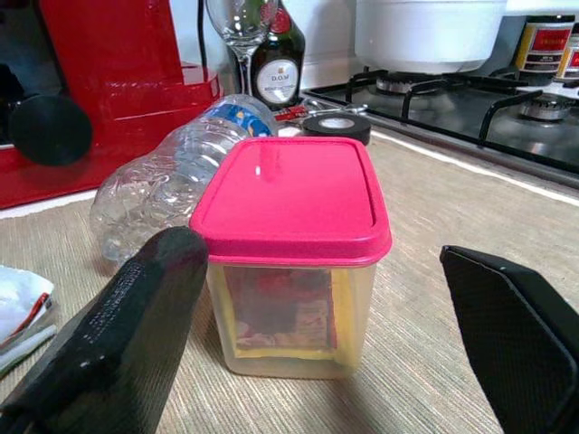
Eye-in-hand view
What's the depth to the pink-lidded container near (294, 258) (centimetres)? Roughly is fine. Looks like 11 centimetres.
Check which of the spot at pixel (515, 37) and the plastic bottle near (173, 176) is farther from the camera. The spot at pixel (515, 37) is further.
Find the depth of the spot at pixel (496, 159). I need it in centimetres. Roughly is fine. About 33 centimetres.
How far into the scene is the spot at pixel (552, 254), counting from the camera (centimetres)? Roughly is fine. Roughly 21 centimetres.
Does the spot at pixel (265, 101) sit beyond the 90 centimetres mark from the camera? no
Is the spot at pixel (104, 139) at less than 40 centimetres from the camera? yes
